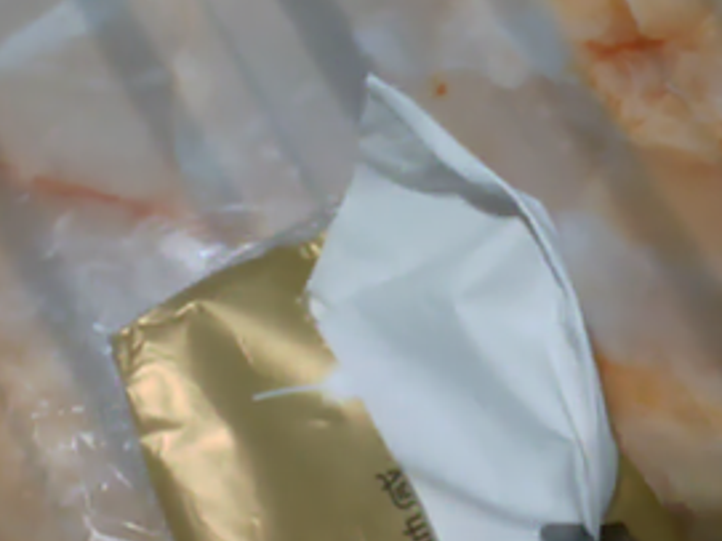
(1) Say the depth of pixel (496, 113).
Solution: 11.7 in
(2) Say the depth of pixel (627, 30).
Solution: 11.7 in
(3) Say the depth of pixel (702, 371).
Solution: 11.2 in
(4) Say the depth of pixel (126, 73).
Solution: 11.9 in
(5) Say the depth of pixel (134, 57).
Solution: 11.9 in
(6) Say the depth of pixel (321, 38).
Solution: 11.9 in
